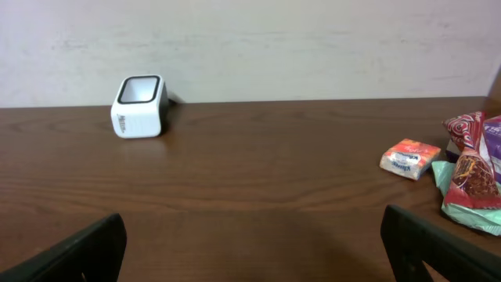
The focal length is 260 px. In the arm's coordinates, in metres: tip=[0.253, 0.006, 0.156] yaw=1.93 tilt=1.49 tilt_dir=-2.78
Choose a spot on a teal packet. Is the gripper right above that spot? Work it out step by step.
Teal packet: pixel (482, 219)
Going straight down, the gripper lands: below the image
Error right in the image ≈ 0.243 m
Error up in the image ≈ 0.129 m
Image right, in the arm's axes = (cos(yaw), sin(yaw)) = (cos(1.93), sin(1.93)) = (-0.352, 0.936)
Image up, in the arm's axes = (-sin(yaw), cos(yaw)) = (-0.936, -0.352)
Move = error right × image right + error up × image up = 0.243 × (-0.352, 0.936) + 0.129 × (-0.936, -0.352) = (-0.206, 0.182) m
Target = tip + move = (0.253, 0.006) + (-0.206, 0.182) = (0.047, 0.188) m
Length of the move = √((-0.206)² + 0.182²) = 0.275 m
Lined up (within 0.02 m)? 0.275 ≥ 0.02, so no
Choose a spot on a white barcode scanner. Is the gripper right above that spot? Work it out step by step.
White barcode scanner: pixel (142, 101)
Going straight down, the gripper lands: below the image
Error right in the image ≈ -0.202 m
Error up in the image ≈ 0.374 m
Image right, in the arm's axes = (cos(yaw), sin(yaw)) = (cos(1.93), sin(1.93)) = (-0.352, 0.936)
Image up, in the arm's axes = (-sin(yaw), cos(yaw)) = (-0.936, -0.352)
Move = error right × image right + error up × image up = -0.202 × (-0.352, 0.936) + 0.374 × (-0.936, -0.352) = (-0.279, -0.321) m
Target = tip + move = (0.253, 0.006) + (-0.279, -0.321) = (-0.026, -0.315) m
Length of the move = √((-0.279)² + (-0.321)²) = 0.425 m
Lined up (within 0.02 m)? 0.425 ≥ 0.02, so no
